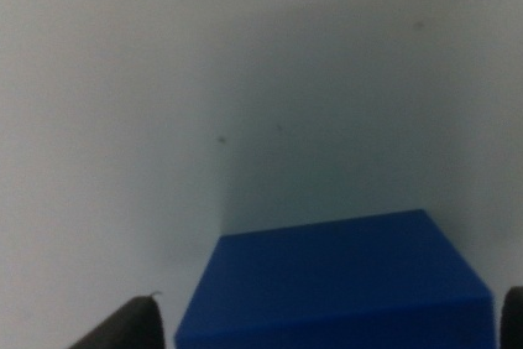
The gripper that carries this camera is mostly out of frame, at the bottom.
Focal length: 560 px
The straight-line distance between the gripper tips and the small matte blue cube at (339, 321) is 2cm.
